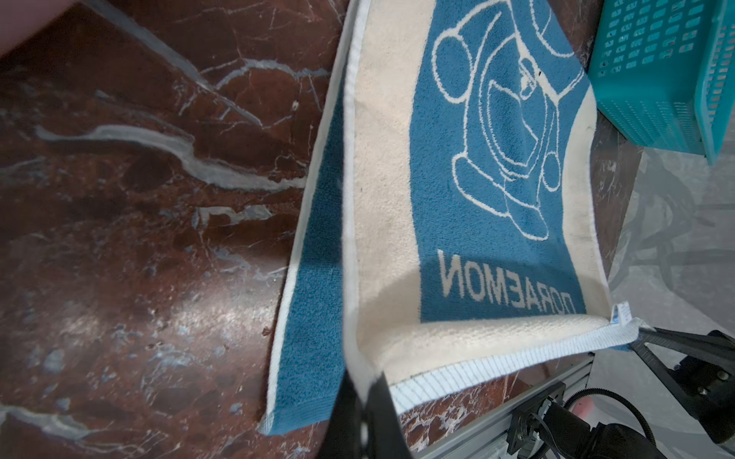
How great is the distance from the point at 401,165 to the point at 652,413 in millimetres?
823

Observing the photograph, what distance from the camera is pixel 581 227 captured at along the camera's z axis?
30.8 centimetres

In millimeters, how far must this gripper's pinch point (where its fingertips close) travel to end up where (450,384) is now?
50

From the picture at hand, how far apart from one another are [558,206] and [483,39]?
0.667 ft

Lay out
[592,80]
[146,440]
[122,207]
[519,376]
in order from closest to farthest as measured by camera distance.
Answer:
[122,207] < [146,440] < [592,80] < [519,376]

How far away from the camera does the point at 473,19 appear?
0.182 m

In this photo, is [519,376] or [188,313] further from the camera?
[519,376]

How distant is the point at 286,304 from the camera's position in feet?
0.510

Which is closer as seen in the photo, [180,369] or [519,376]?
[180,369]

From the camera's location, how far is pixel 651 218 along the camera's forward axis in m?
0.585

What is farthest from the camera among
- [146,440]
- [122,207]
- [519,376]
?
[519,376]

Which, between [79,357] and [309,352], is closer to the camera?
[79,357]

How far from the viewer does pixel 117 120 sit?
103mm

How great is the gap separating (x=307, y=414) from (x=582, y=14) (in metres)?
0.475

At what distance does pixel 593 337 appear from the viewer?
22.2 centimetres

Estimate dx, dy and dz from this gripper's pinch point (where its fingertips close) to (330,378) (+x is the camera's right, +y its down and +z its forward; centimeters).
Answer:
(-2.4, 4.8, 8.6)

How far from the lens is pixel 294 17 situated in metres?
0.132

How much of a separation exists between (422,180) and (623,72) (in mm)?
326

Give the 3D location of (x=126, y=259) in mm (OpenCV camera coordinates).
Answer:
(-104, 13, 112)

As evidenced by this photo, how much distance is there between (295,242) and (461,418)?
29.9cm

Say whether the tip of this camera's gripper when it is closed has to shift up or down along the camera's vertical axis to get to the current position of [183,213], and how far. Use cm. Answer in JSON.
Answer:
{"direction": "up", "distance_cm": 5.7}

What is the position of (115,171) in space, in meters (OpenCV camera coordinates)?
(-0.103, -0.022, 0.106)

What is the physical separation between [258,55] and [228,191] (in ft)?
0.211

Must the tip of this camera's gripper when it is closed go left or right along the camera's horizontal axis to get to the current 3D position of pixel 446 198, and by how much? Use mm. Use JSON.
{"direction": "right", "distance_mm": 56}

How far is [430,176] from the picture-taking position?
0.171m

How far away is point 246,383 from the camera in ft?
0.500

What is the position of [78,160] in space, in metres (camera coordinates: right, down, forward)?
(-0.111, -0.025, 0.099)
